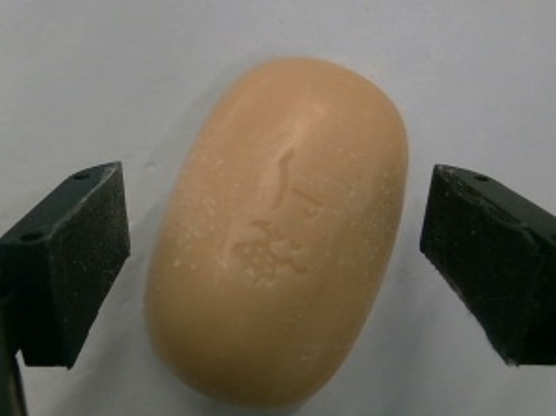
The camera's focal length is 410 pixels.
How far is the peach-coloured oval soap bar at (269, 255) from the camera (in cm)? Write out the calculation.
Physical size: about 9.0 cm
Endpoints: (220, 397), (336, 67)
Size in pixels = sqrt((336 - 220)^2 + (397 - 67)^2) = 350 px
Distance from the camera = focal length * physical size / size in pixels = 410 * 9.0 / 350 = 10.5 cm
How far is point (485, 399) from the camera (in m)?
0.120
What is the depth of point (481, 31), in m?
0.135
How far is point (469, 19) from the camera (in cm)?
13.5
